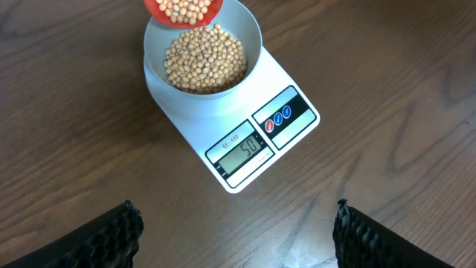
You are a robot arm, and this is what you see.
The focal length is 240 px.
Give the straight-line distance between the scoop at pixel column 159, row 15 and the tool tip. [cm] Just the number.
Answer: 20.8
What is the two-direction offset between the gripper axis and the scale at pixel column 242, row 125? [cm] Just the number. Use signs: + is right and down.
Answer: [0.2, 4.8]
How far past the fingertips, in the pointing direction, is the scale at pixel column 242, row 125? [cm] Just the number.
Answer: 19.8
